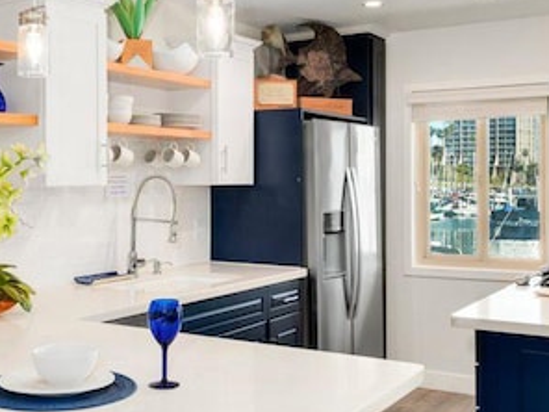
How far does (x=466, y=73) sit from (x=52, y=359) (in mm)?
4173

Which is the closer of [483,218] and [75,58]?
[75,58]

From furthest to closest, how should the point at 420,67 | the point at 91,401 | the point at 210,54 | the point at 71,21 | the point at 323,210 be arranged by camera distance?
the point at 420,67, the point at 323,210, the point at 71,21, the point at 210,54, the point at 91,401

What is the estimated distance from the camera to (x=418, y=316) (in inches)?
219

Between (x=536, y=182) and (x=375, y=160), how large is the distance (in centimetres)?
104

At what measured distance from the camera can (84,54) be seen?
11.3ft

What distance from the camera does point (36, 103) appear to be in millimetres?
3237

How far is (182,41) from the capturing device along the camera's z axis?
464cm

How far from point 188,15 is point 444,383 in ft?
9.74

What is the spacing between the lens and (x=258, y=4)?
4.72 metres

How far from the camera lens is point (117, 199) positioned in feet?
13.4

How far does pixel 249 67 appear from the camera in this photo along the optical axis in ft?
15.4

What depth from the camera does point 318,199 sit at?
4595 mm

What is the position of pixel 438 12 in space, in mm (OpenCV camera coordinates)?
(1016, -1211, 5014)

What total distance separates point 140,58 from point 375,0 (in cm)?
156

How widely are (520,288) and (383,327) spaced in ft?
6.36

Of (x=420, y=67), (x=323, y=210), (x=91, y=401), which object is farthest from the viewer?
(x=420, y=67)

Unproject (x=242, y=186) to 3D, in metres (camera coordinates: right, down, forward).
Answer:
(-0.20, -0.12, 4.79)

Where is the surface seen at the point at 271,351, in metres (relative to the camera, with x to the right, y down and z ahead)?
(-0.01, 0.42, 2.31)

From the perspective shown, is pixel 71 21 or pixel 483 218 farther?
pixel 483 218

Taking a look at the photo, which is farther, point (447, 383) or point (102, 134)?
point (447, 383)

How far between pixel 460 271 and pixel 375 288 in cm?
59

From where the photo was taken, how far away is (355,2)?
15.4 ft
